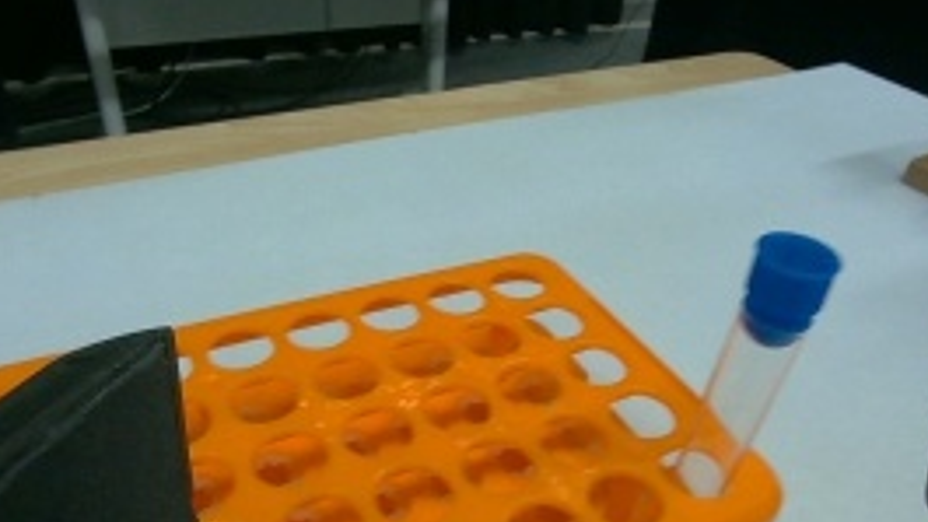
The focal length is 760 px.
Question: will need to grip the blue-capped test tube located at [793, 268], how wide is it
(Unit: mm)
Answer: 14 millimetres, roughly.

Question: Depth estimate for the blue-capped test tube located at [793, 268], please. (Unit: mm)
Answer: Close to 146 millimetres.

